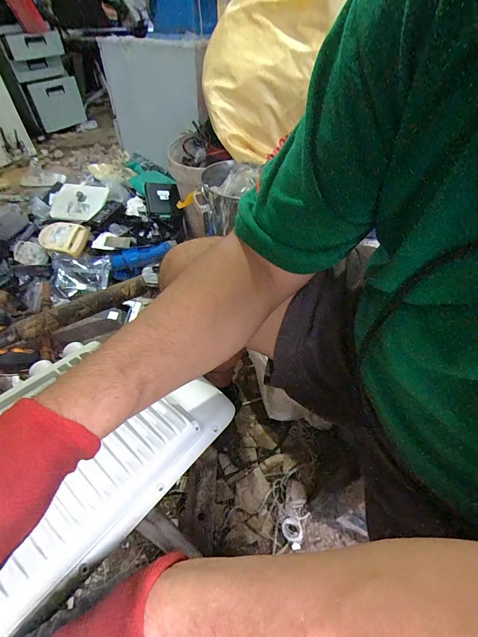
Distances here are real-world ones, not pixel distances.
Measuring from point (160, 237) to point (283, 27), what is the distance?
709 mm

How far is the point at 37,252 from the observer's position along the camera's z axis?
3.434ft

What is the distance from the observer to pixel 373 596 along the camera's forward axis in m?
0.173

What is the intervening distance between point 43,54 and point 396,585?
2721mm

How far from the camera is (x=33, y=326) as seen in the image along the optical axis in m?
0.453

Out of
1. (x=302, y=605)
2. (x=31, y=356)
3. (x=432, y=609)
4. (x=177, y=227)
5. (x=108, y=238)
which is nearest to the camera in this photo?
(x=432, y=609)

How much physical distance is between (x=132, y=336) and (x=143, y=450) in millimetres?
141

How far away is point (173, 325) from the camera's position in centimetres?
24.9

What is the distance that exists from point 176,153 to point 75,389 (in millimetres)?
1126

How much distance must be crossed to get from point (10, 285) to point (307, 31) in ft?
3.782

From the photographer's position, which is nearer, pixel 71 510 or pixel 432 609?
pixel 432 609

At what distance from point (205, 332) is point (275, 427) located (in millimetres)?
572

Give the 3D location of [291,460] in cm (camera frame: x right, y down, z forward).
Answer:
(12.3, 33.1, 70.1)

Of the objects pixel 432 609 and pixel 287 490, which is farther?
pixel 287 490

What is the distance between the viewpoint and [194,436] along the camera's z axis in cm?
34.1

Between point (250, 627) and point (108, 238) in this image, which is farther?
point (108, 238)

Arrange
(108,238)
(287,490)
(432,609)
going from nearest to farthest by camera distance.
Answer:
(432,609) → (287,490) → (108,238)

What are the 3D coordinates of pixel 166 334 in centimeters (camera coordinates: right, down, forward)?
(-5.9, 1.3, 24.3)

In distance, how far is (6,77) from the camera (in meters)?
1.665

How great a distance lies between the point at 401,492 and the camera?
0.950 ft

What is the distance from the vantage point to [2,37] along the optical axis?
5.179 ft

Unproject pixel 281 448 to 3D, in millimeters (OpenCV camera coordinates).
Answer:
(103, 311, 723)

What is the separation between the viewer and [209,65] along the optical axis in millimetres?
877
